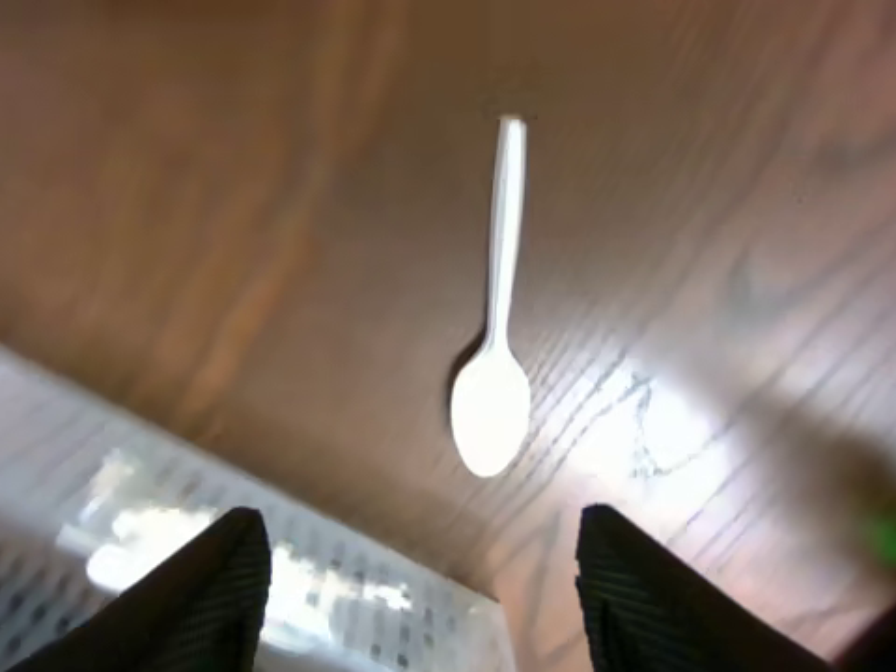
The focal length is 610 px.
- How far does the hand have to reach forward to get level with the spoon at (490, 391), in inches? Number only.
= 7.5
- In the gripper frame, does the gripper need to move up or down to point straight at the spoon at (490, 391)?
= down
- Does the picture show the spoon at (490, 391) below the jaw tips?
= no
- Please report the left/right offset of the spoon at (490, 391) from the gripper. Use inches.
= 1.5 right
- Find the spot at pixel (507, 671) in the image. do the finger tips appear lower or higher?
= higher
